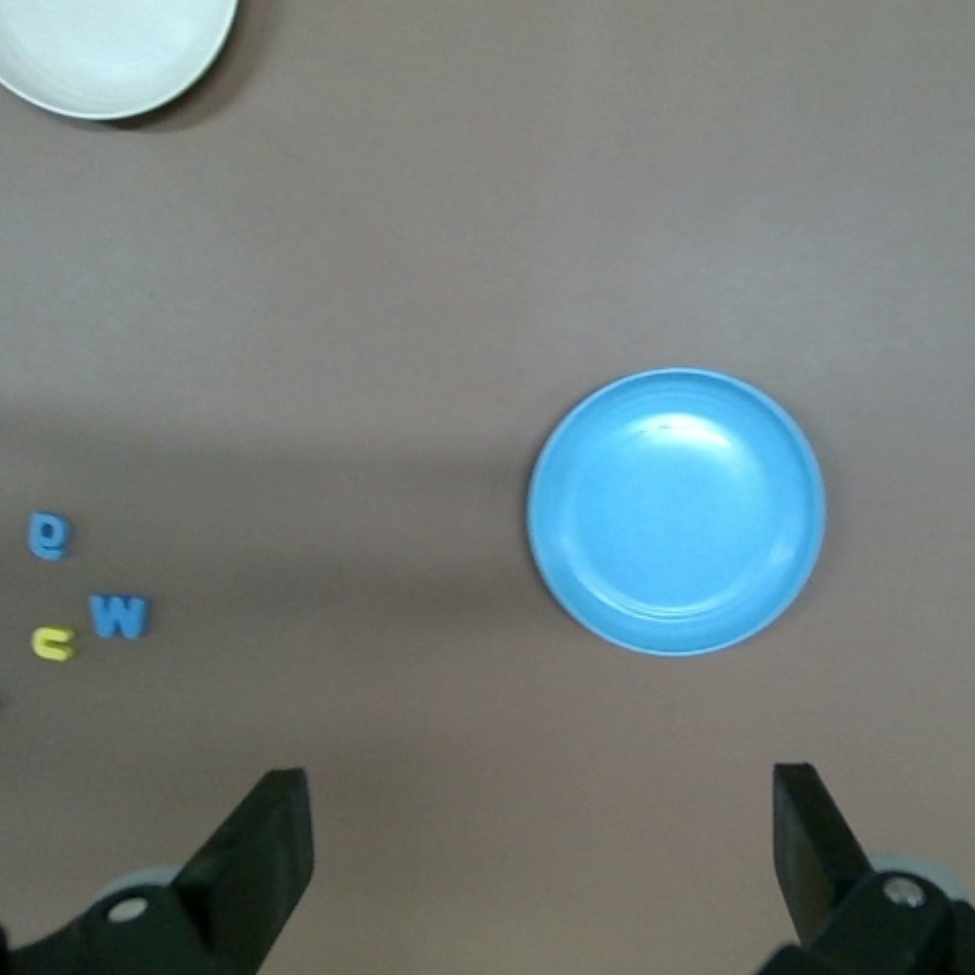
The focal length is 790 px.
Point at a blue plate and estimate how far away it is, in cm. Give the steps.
Pixel: (679, 492)
Endpoints: (529, 512), (825, 512)
Size in the image = 825 − 529 = 296 px
True size ≈ 20.0 cm
Distance from the camera = focal length × true size / size in the image = 790 × 20.0 / 296 = 53.4 cm
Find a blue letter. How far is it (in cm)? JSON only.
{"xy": [114, 614], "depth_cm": 57.3}
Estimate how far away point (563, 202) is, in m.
0.53
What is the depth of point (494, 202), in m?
0.53
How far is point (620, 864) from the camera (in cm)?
59.8
